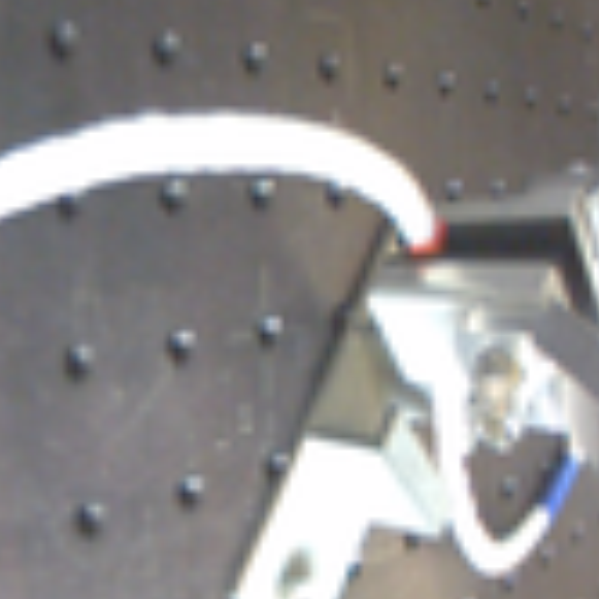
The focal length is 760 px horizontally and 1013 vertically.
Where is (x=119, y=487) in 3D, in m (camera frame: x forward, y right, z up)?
(0.151, -0.037, -0.029)

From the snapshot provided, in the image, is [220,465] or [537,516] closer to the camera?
[220,465]

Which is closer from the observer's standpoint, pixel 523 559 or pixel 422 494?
pixel 422 494

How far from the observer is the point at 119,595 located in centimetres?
15.0

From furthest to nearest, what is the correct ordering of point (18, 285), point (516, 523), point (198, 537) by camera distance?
point (516, 523)
point (198, 537)
point (18, 285)

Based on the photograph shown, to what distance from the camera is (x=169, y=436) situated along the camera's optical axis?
0.159 m

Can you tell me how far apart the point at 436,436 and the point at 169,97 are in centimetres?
10.5

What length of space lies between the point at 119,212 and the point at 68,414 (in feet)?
0.107

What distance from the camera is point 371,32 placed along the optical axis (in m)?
0.203

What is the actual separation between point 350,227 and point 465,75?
0.215 feet

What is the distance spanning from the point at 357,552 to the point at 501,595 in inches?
2.90

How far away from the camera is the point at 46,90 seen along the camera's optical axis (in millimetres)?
141

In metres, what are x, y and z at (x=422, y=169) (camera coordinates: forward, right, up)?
(0.215, 0.035, 0.028)

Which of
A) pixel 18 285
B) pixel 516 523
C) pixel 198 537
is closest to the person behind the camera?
pixel 18 285

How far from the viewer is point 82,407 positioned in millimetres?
146

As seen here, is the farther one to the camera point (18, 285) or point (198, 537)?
point (198, 537)

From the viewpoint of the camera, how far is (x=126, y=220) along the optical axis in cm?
15.3

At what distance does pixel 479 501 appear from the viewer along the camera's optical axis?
23.2 centimetres

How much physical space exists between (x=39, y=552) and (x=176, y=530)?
3.2 centimetres

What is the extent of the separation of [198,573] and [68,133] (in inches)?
3.02

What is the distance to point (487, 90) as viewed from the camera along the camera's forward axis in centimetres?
24.4

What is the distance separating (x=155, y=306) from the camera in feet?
0.516

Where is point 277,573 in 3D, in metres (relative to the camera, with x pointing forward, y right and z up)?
(0.174, -0.005, -0.049)
